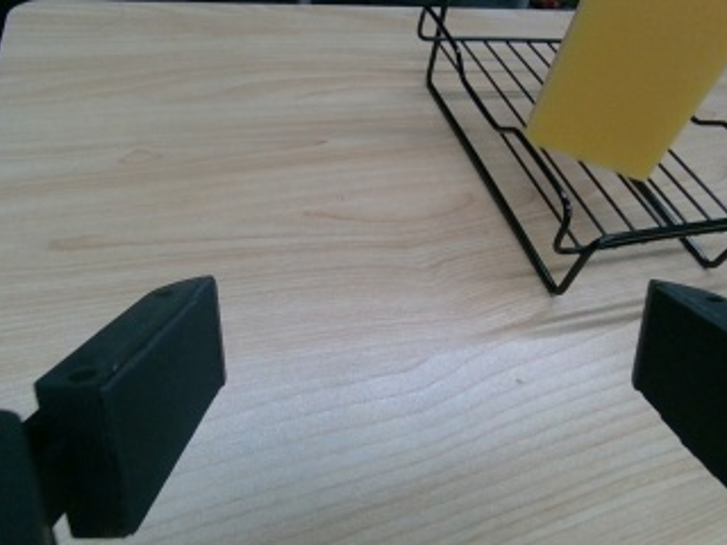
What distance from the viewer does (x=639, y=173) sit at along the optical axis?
254 millimetres

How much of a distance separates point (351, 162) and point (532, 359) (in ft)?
0.497

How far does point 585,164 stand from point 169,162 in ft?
0.846

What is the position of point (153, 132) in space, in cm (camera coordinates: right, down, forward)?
(-11.9, -7.9, 28.4)

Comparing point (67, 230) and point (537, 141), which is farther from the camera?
point (537, 141)

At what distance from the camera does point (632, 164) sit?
25.1cm

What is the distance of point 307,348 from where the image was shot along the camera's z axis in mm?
213

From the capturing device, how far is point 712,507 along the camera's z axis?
0.192m

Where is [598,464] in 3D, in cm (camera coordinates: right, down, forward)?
(9.6, 7.9, 19.7)

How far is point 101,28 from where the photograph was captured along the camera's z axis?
1.123 ft

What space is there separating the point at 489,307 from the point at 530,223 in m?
0.070

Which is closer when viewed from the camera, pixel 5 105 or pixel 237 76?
pixel 5 105

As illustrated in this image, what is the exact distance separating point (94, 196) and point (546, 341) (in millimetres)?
232

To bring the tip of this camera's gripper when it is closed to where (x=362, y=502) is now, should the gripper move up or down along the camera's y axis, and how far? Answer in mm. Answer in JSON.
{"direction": "down", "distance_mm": 76}

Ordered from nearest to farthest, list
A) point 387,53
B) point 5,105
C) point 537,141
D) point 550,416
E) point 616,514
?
1. point 616,514
2. point 550,416
3. point 537,141
4. point 5,105
5. point 387,53

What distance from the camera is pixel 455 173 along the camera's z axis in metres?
0.298

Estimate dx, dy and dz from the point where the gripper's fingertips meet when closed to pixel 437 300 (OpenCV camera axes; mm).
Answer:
(22, 6, 124)

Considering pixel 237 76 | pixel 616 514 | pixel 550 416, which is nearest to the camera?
pixel 616 514

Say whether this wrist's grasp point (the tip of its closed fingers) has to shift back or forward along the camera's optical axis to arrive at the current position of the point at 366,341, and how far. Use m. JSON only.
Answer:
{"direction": "forward", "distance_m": 0.106}

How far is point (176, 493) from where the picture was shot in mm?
173

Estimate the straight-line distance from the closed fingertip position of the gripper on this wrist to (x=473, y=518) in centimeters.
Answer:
11.0

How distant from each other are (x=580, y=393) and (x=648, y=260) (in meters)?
0.107

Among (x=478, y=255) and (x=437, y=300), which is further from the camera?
(x=478, y=255)

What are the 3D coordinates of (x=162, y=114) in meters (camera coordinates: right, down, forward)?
(-0.119, -0.093, 0.295)

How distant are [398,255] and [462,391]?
0.077 m

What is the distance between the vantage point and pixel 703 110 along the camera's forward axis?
392 mm

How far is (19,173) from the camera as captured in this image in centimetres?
25.2
